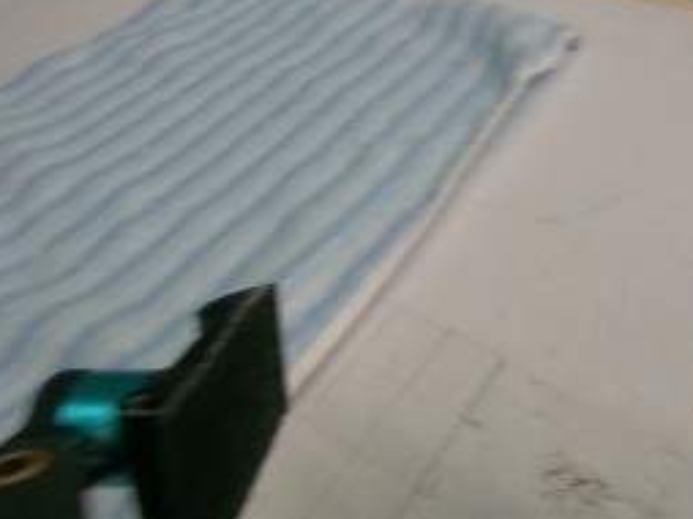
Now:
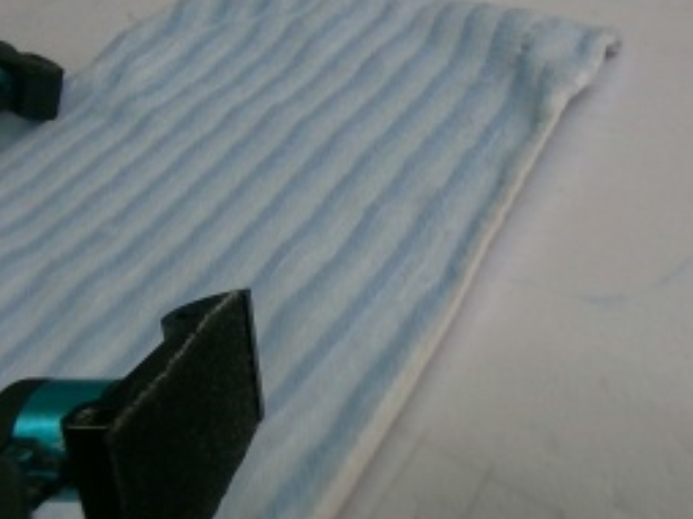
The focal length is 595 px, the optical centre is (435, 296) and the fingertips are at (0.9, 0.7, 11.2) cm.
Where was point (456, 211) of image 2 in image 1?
[436, 152]
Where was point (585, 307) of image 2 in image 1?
[535, 223]
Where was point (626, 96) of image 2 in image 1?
[582, 79]
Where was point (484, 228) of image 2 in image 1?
[458, 162]
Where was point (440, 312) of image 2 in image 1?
[419, 220]
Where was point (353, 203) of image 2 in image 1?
[351, 142]
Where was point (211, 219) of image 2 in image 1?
[232, 148]
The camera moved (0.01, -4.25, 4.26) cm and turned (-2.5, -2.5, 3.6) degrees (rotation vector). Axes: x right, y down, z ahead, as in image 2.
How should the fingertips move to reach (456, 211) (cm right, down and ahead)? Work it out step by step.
Same point in image 1: (436, 152)
Lens distortion: small
Corrected for the turn = (436, 152) rotated by (2.5, 2.5, -3.6) degrees = (452, 124)
Shift in y = 124 − 211 = -87 px
Pixels from centre = 124 − 296 = -172 px
Depth = (focal length × move down − pixels from centre × move ahead) ÷ shift = (595 × (-4.25) − (-172) × 4.26) ÷ (-87) = (-2528.75 − (-732.72)) ÷ (-87) = -1796.03 ÷ (-87) = 20.6 cm
Right of the camera = (x − centre x) × depth ÷ focal length = (456 − 435) × 20.6 ÷ 595 = 0.7 cm
Down from the camera = (y − centre y) × depth ÷ focal length = (211 − 296) × 20.6 ÷ 595 = -2.9 cm
From the fingertips = (right, down, depth) − fingertips = (0.7, -2.9, 20.6) − (0.9, 0.7, 11.2) = (-0.2, -3.6, 9.4) cm
Between the fingers? no
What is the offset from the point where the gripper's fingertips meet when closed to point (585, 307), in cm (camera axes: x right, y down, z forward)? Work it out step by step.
Same point in image 1: (535, 223)
Lens distortion: small
Corrected for the turn = (535, 223) rotated by (2.5, 2.5, -3.6) degrees = (557, 189)
Shift in y = 189 − 307 = -118 px
Pixels from centre = 189 − 296 = -107 px
Depth = (focal length × move down − pixels from centre × move ahead) ÷ shift = (595 × (-4.25) − (-107) × 4.26) ÷ (-118) = (-2528.75 − (-455.82)) ÷ (-118) = -2072.93 ÷ (-118) = 17.6 cm
Right of the camera = (x − centre x) × depth ÷ focal length = (585 − 435) × 17.6 ÷ 595 = 4.4 cm
Down from the camera = (y − centre y) × depth ÷ focal length = (307 − 296) × 17.6 ÷ 595 = 0.3 cm
From the fingertips = (right, down, depth) − fingertips = (4.4, 0.3, 17.6) − (0.9, 0.7, 11.2) = (3.5, -0.4, 6.4) cm
Between the fingers? no
